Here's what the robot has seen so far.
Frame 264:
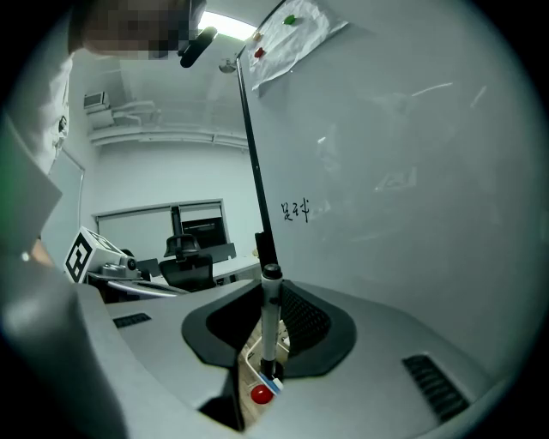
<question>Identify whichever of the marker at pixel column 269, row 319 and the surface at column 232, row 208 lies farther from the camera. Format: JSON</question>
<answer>{"value": "surface at column 232, row 208"}</answer>
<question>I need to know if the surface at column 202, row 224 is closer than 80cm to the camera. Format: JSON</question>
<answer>{"value": false}</answer>
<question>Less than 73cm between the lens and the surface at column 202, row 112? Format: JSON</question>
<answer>{"value": false}</answer>
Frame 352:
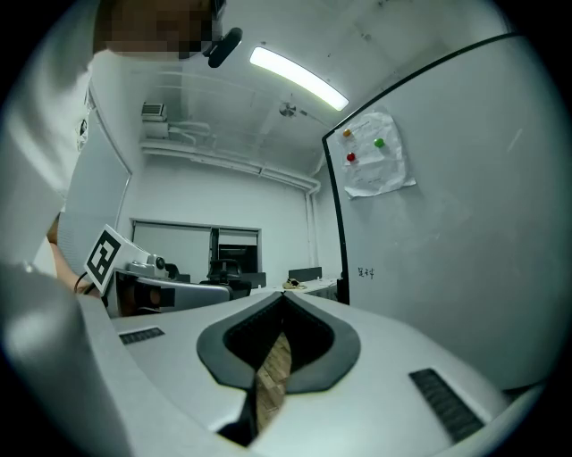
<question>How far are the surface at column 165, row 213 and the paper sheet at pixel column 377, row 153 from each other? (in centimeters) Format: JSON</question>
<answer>{"value_cm": 249}</answer>
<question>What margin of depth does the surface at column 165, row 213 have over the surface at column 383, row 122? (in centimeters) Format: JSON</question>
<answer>{"value_cm": 136}</answer>
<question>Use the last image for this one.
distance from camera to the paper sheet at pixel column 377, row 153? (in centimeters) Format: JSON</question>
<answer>{"value_cm": 32}</answer>
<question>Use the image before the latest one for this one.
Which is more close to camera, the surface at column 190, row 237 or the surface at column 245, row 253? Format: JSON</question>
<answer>{"value": "surface at column 190, row 237"}</answer>
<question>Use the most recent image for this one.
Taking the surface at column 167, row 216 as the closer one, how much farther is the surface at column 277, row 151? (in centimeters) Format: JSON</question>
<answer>{"value_cm": 104}</answer>
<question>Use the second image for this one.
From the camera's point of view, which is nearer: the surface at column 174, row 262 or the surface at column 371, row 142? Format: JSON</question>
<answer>{"value": "surface at column 371, row 142"}</answer>
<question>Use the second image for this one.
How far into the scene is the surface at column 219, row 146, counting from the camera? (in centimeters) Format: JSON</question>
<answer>{"value_cm": 214}</answer>
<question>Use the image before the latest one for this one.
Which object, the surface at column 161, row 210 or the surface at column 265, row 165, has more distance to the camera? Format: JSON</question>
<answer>{"value": "surface at column 161, row 210"}</answer>
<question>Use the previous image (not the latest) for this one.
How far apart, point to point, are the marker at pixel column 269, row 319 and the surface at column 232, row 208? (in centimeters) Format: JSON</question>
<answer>{"value_cm": 224}</answer>
